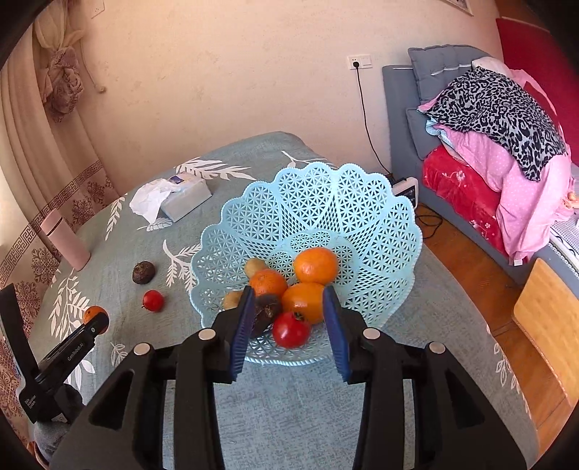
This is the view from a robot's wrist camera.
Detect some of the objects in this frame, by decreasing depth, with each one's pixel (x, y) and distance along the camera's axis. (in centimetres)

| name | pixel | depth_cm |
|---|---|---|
| gray pillow | [424, 143] | 106.7 |
| tissue pack | [193, 191] | 37.8 |
| small brown fruit | [143, 272] | 27.6 |
| red tomato | [153, 301] | 23.1 |
| small brown fruit | [253, 265] | 22.6 |
| light blue plastic basket | [374, 235] | 21.2 |
| small brown fruit | [231, 300] | 18.3 |
| red tomato | [290, 330] | 14.8 |

